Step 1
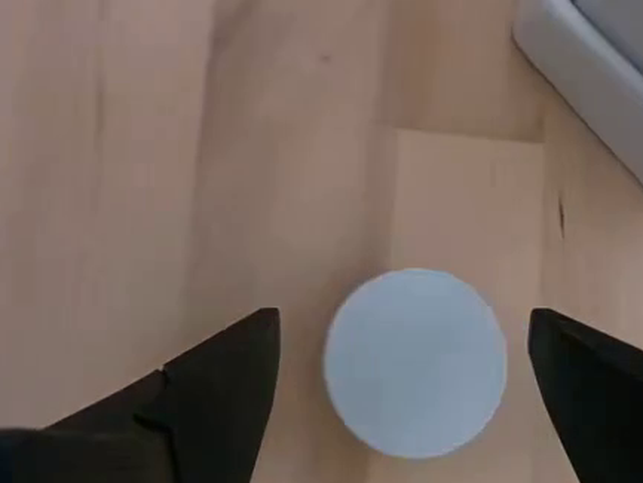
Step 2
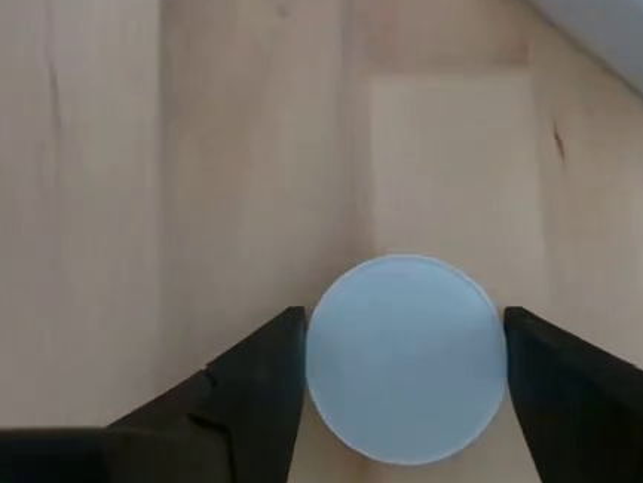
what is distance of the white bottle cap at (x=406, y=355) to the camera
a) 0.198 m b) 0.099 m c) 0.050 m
b
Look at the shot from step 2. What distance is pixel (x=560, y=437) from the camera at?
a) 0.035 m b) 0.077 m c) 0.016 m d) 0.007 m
b
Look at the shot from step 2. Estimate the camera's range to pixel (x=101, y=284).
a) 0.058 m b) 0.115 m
b
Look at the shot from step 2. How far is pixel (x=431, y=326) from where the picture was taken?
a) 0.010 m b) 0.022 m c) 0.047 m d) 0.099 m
d
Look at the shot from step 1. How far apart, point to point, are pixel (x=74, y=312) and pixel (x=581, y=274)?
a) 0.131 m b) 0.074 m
a
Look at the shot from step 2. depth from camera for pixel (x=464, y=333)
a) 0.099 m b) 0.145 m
a
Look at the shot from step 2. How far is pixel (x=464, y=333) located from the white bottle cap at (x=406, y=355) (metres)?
0.013 m.
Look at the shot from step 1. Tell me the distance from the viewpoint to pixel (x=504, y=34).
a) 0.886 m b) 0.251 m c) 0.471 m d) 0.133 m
d
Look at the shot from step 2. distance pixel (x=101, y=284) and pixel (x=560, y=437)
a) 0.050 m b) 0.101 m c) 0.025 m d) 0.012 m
b
